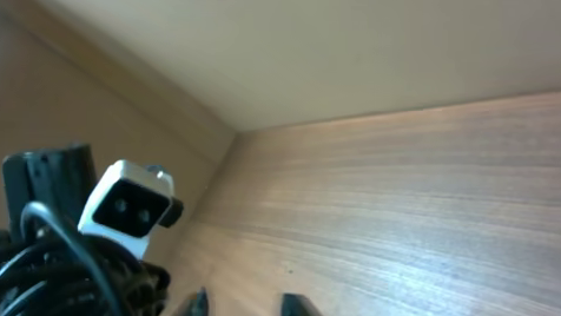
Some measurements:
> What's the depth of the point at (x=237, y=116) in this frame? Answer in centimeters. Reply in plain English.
The estimated depth of the point at (x=237, y=116) from the camera is 98.3 cm.
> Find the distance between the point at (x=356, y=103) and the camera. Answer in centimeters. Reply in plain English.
The camera depth at the point at (x=356, y=103) is 66.7 cm.
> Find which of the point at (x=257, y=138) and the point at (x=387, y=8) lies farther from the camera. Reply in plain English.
For the point at (x=257, y=138) versus the point at (x=387, y=8), the deeper object is the point at (x=257, y=138).
